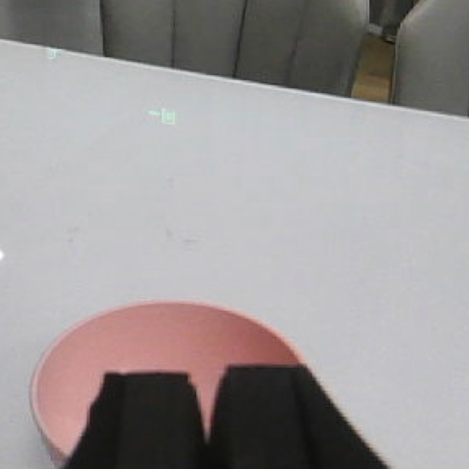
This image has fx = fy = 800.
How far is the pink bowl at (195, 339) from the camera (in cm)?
41.1
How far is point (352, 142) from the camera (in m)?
0.80
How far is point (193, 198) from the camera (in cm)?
68.6
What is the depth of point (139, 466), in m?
0.09
